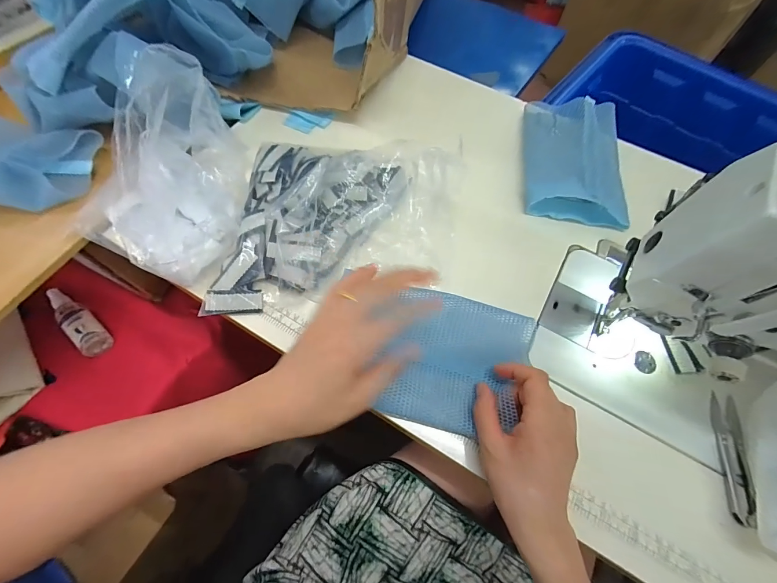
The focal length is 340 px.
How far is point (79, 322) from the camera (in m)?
0.486
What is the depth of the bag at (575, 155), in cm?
47.2
